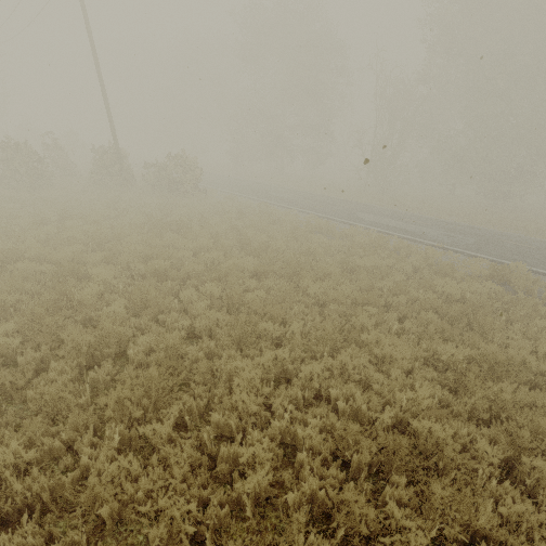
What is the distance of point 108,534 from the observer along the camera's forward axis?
3.41 metres

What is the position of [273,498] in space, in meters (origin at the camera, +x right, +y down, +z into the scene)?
(0.01, 2.66, 3.86)

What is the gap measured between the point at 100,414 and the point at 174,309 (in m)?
3.25

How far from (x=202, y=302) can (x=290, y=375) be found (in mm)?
2932

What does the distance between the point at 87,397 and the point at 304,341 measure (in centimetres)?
384

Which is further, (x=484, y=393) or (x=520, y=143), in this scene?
(x=520, y=143)

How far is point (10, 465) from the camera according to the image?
3547mm

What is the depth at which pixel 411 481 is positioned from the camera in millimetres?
4326

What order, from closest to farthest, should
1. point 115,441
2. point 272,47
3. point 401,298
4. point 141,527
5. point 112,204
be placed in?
point 141,527 < point 115,441 < point 401,298 < point 112,204 < point 272,47

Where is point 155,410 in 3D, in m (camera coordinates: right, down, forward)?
(-1.78, 2.09, 5.07)

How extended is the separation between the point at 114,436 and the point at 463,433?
4764mm

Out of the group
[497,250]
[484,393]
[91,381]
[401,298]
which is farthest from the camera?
[497,250]

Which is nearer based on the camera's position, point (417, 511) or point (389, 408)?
point (417, 511)

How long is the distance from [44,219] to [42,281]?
6780 mm

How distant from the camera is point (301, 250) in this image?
12395 millimetres

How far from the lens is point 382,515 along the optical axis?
3.63 m

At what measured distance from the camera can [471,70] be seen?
28429 mm

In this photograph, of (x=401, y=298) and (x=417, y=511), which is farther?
(x=401, y=298)

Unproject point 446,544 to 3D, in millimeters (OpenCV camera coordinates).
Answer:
(1832, 2864, 3433)

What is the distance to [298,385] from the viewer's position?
5.72 metres

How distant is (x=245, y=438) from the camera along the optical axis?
15.7 feet
